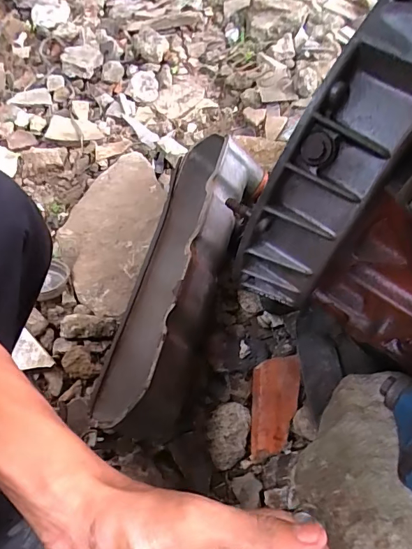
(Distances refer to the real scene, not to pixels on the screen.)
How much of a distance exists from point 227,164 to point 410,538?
502 mm

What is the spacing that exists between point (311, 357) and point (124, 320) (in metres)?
0.257

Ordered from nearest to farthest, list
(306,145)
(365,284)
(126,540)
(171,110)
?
(126,540)
(306,145)
(365,284)
(171,110)

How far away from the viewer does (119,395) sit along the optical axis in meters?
0.554

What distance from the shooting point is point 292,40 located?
919mm

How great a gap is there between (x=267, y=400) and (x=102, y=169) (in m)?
0.529

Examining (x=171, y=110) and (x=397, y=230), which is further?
(x=171, y=110)

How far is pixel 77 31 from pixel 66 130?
0.303 m

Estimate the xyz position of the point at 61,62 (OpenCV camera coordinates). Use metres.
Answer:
(-0.315, -0.457, 0.940)

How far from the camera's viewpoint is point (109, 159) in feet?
2.730

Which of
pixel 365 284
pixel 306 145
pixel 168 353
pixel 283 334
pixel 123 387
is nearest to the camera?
pixel 306 145

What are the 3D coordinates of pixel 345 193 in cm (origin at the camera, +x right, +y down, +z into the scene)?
(9.9, -5.7, 32.0)

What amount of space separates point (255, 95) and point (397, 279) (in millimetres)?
597

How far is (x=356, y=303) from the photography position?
427 mm

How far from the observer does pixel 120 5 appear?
40.84 inches

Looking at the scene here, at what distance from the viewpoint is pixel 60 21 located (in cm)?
102.8

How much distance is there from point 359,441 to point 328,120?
0.908ft

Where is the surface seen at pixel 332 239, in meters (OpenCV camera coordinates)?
(0.097, -0.026, 0.341)

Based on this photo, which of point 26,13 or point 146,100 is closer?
point 146,100

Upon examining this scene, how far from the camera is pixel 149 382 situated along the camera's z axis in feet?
1.545

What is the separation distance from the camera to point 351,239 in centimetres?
34.3

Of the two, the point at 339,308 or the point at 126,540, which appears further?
the point at 339,308

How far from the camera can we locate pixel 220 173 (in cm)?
62.8
